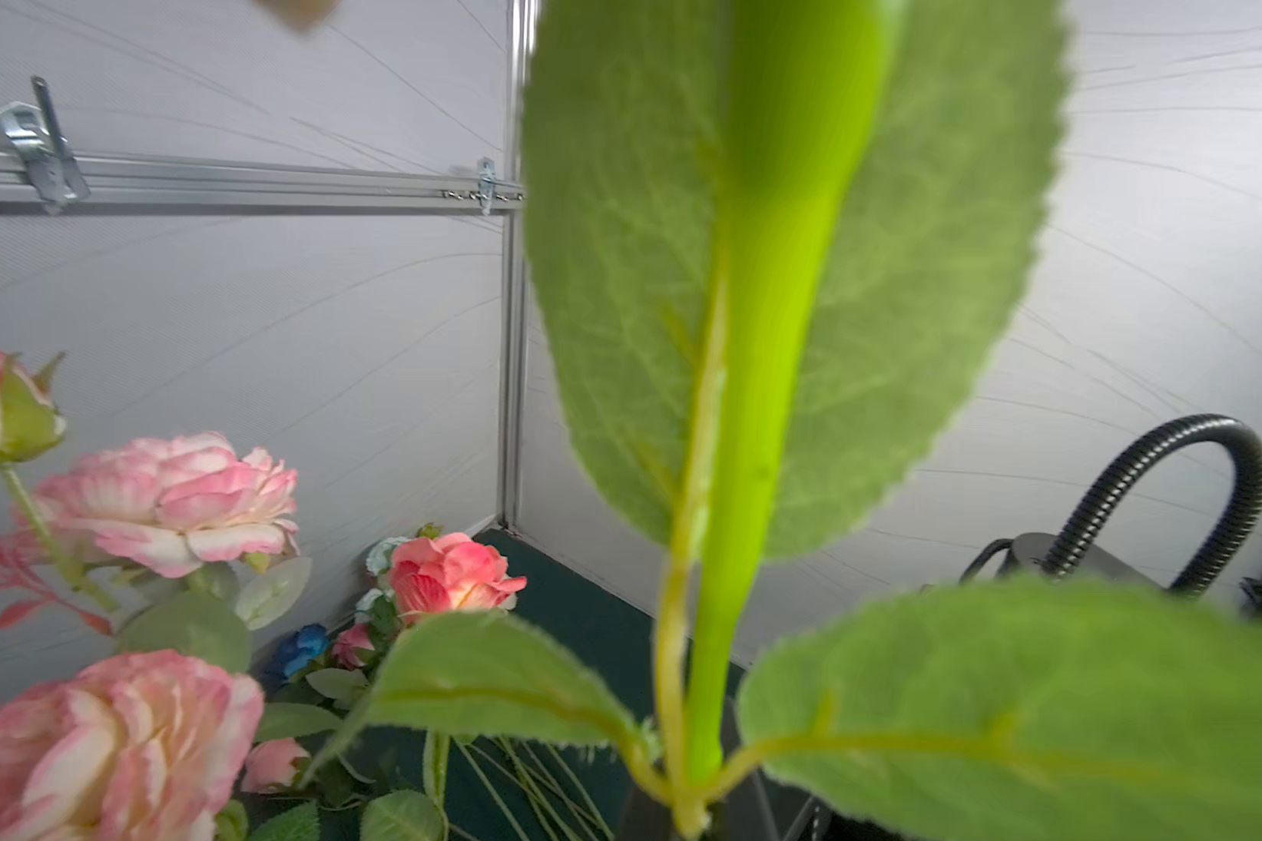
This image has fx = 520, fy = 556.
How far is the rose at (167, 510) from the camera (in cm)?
16.7
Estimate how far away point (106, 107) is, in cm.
41.1
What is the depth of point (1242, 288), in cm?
46.6
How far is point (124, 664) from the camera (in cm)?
15.9
